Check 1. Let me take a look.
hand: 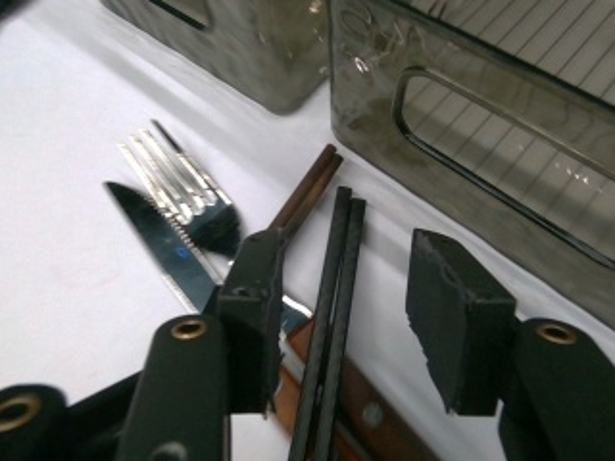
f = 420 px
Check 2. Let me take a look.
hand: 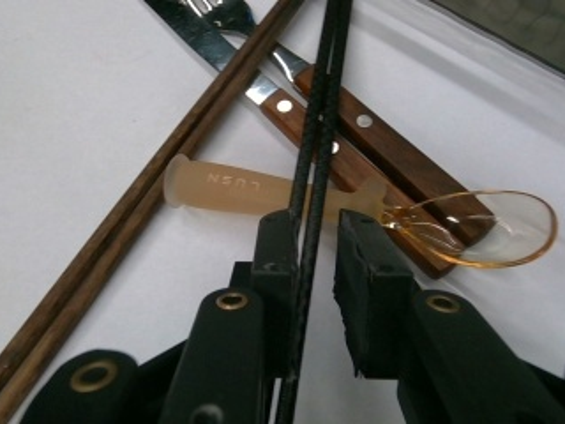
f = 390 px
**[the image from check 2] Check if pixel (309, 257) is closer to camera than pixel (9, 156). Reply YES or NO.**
YES

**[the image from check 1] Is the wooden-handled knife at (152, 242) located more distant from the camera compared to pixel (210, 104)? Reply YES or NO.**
NO

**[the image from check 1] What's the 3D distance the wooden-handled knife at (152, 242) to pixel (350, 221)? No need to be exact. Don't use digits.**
eight centimetres

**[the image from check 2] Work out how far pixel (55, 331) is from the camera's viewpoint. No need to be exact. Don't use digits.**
fourteen centimetres

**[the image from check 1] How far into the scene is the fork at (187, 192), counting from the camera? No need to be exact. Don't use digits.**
eighteen centimetres

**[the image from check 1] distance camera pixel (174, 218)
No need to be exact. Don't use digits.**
seventeen centimetres

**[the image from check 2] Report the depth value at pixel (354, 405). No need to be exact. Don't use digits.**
twelve centimetres

